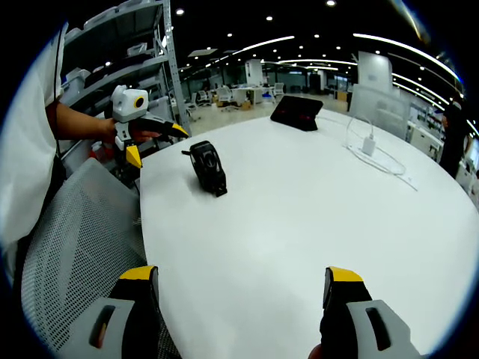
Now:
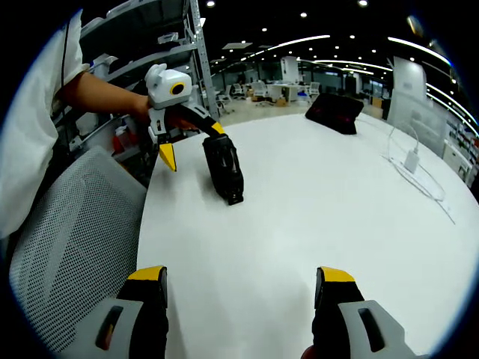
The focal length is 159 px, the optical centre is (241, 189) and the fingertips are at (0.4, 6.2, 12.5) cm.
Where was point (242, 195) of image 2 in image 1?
[226, 188]
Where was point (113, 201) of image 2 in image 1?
[110, 207]
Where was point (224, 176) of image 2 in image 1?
[209, 175]
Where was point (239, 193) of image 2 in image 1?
[223, 186]
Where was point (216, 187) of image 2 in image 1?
[203, 184]
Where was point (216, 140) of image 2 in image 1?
[201, 146]
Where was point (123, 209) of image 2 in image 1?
[120, 213]
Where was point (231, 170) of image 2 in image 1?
[215, 169]
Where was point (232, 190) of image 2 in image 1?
[217, 185]
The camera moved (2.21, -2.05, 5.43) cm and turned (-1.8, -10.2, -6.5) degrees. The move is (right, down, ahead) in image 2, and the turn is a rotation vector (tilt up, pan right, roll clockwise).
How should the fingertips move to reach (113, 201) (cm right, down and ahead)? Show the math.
In image 1: (110, 207)
Lens distortion: noticeable, but triangulation still works here
With the camera's turn undone = (110, 207) rotated by (1.8, 10.2, 6.5) degrees = (151, 188)
Shift in x = 151 - 113 = 38 px
Pixels from centre = 151 - 241 = -90 px
Depth = (focal length × move right - pixels from centre × move ahead) / shift = (159 × 2.21 - (-90) × 5.43) / 38 = (351.39 - (-488.7)) / 38 = 840.09 / 38 = 22.1 cm
Right of the camera ≈ -23.5 cm
Down from the camera ≈ 2.1 cm
From the fingertips = (right, down, depth) - fingertips = (-23.5, 2.1, 22.1) - (0.4, 6.2, 12.5) = (-23.9, -4.1, 9.6) cm
Between the fingers? no
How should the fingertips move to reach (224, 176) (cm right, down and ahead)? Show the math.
In image 1: (209, 175)
Lens distortion: small
With the camera's turn undone = (209, 175) rotated by (1.8, 10.2, 6.5) degrees = (240, 168)
Shift in x = 240 - 224 = 16 px
Pixels from centre = 240 - 241 = -1 px
Depth = (focal length × move right - pixels from centre × move ahead) / shift = (159 × 2.21 - (-1) × 5.43) / 16 = (351.39 - (-5.43)) / 16 = 356.82 / 16 = 22.3 cm
Right of the camera = (x - centre x) × depth / focal length = (224 - 241) × 22.3 / 159 = -2.4 cm
Down from the camera = (y - centre y) × depth / focal length = (176 - 189) × 22.3 / 159 = -1.8 cm
From the fingertips = (right, down, depth) - fingertips = (-2.4, -1.8, 22.3) - (0.4, 6.2, 12.5) = (-2.8, -8.0, 9.8) cm
Between the fingers? no
